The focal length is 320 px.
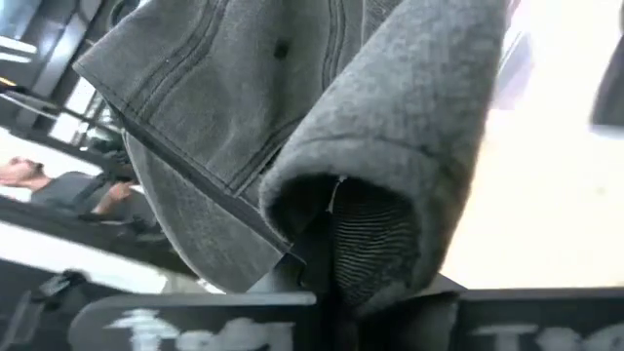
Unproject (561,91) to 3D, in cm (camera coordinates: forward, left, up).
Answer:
(37.1, -29.6, 9.8)

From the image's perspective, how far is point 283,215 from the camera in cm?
9.3

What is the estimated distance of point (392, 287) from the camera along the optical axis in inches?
2.43

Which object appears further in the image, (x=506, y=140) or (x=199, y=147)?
(x=506, y=140)

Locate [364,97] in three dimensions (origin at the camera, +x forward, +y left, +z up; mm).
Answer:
(74, -12, 18)

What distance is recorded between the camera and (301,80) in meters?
0.150

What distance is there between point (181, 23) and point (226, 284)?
0.119 metres

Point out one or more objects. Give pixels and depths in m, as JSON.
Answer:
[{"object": "cloth", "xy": [322, 146], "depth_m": 0.073}]

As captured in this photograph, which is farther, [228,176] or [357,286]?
[228,176]

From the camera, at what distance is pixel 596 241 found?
287mm

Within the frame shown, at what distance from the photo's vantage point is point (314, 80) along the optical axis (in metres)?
0.151

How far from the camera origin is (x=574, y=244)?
0.298 meters

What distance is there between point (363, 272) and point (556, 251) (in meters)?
0.332

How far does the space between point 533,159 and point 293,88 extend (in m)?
0.340

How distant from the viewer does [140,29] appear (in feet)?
0.440

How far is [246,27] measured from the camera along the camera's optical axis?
0.143 meters

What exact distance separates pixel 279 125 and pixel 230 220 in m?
0.049

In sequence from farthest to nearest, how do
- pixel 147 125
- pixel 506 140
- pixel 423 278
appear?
pixel 506 140, pixel 147 125, pixel 423 278
